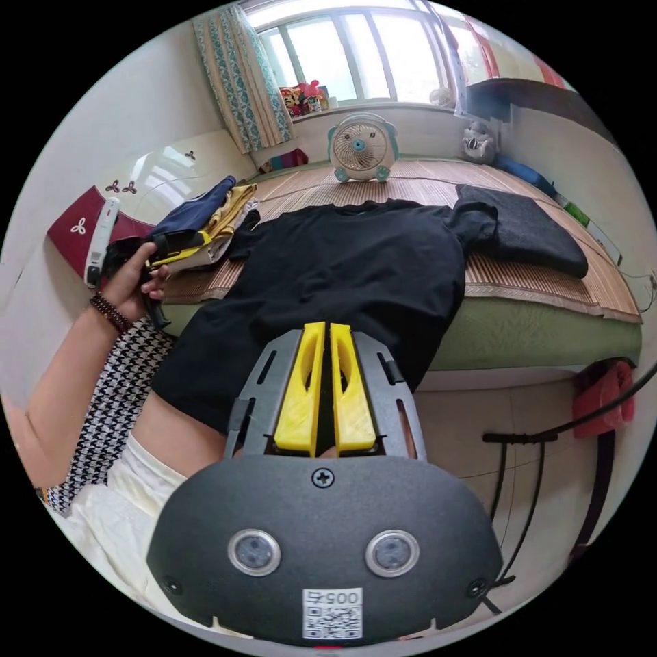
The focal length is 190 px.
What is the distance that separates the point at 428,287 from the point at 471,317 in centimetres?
10.9

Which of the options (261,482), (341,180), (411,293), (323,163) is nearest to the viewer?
(261,482)

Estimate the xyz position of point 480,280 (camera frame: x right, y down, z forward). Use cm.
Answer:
(28.6, -9.7, 29.0)

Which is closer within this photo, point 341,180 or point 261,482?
point 261,482

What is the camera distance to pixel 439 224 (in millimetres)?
383

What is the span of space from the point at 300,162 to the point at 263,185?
59.2cm

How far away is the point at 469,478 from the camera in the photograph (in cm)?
47.9

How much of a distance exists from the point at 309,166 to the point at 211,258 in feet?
5.07

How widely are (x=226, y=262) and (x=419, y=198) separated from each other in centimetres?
68.0

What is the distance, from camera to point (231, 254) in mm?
522

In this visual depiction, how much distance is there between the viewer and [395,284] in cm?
30.1

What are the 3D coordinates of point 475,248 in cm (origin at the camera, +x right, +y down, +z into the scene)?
(29.9, -17.2, 30.6)

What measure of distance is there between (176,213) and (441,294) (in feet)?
2.71

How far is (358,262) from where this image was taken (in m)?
0.36

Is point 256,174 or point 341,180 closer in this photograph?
point 341,180

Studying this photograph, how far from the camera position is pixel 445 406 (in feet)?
2.19

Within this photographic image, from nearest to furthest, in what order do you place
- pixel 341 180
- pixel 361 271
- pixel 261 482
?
pixel 261 482
pixel 361 271
pixel 341 180

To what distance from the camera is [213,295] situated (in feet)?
1.48

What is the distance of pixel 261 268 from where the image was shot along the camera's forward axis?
43.9cm

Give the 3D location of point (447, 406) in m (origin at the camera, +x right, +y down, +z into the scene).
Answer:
(0.478, 0.305, 0.663)

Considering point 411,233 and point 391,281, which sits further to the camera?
point 411,233

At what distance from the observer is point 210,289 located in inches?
18.46
